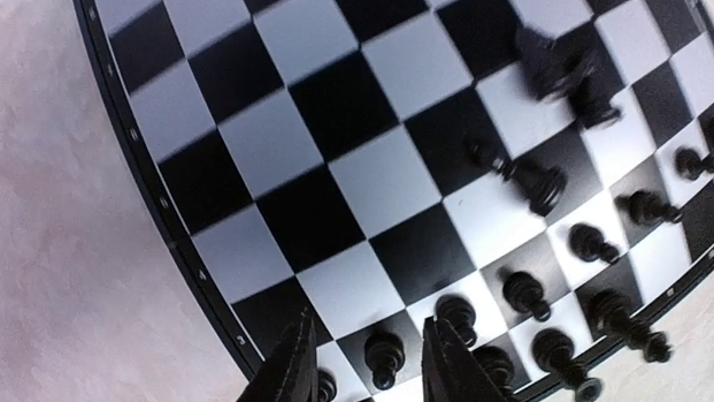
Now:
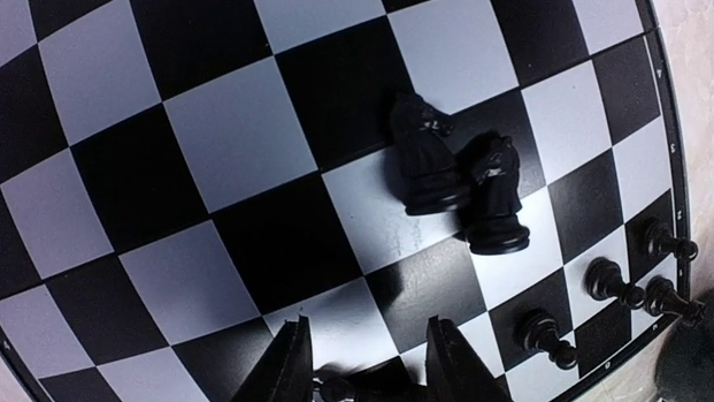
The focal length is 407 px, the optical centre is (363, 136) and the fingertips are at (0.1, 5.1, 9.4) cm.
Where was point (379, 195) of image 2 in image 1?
[515, 98]
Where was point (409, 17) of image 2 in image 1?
out of view
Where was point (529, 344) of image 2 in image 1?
[644, 223]
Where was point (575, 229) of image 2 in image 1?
[657, 121]
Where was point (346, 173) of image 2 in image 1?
[491, 83]
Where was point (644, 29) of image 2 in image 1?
out of view
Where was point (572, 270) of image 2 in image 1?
[662, 155]
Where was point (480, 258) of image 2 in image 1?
[593, 135]
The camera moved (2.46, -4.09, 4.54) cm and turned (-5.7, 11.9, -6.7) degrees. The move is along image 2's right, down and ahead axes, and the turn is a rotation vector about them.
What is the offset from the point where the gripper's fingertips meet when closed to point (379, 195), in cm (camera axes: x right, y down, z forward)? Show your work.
Same point in image 1: (515, 98)
Lens distortion: small
Corrected for the turn = (515, 98) rotated by (5.7, -11.9, 6.7) degrees = (431, 72)
Disparity in y = 72 - 195 = -123 px
Pixels from centre = 72 - 136 = -64 px
Depth = (focal length × move down - pixels from centre × move ahead) / disparity = (407 × (-4.09) - (-64) × 4.54) / (-123) = (-1664.63 - (-290.56)) / (-123) = -1374.07 / (-123) = 11.2 cm
Right of the camera = (x - centre x) × depth / focal length = (379 - 363) × 11.2 / 407 = 0.4 cm
Down from the camera = (y - centre y) × depth / focal length = (195 - 136) × 11.2 / 407 = 1.6 cm
Offset = (right, down, depth) - fingertips = (0.4, 1.6, 11.2) - (0.1, 5.1, 9.4) = (0.3, -3.5, 1.8) cm
Between the fingers? no
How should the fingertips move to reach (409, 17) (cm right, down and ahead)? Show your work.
Same point in image 1: out of view, so can't triangulate
Depth ≈ 10.6 cm
Right of the camera = (x - centre x) × depth / focal length = (409 - 363) × 10.6 / 407 = 1.2 cm
Down from the camera = (y - centre y) × depth / focal length = (17 - 136) × 10.6 / 407 = -3.1 cm
Offset = (right, down, depth) - fingertips = (1.2, -3.1, 10.6) - (0.1, 5.1, 9.4) = (1.1, -8.2, 1.2) cm
Between the fingers? no
